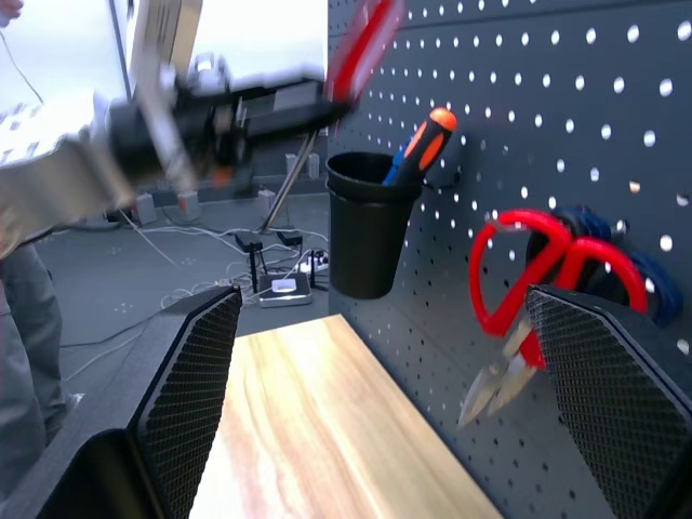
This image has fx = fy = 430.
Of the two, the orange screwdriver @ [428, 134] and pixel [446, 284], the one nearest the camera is the orange screwdriver @ [428, 134].
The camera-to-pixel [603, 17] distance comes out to 21 cm.
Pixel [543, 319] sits 10 cm from the camera.
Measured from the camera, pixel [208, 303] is 9 cm away.
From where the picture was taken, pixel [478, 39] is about 30 cm away.
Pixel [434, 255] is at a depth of 40 cm.
